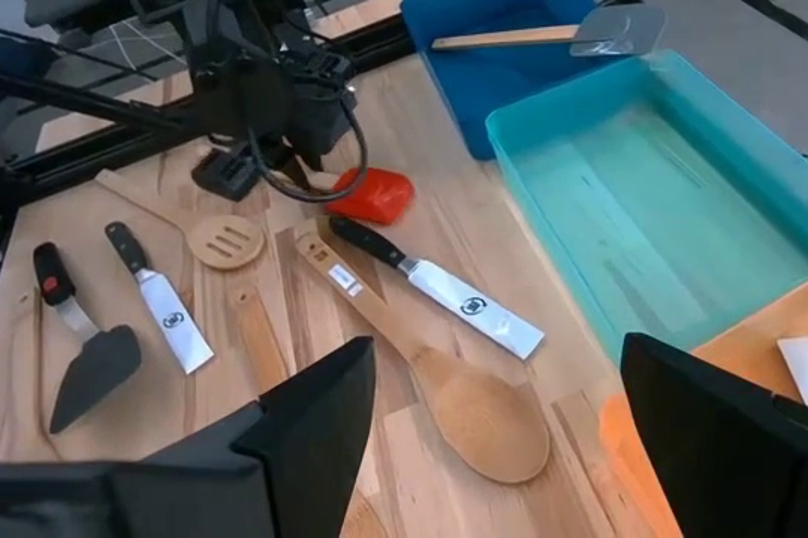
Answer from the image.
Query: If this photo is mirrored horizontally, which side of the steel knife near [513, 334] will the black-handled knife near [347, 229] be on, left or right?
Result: right
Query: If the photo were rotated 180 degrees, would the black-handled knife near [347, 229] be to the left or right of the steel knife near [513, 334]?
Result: right
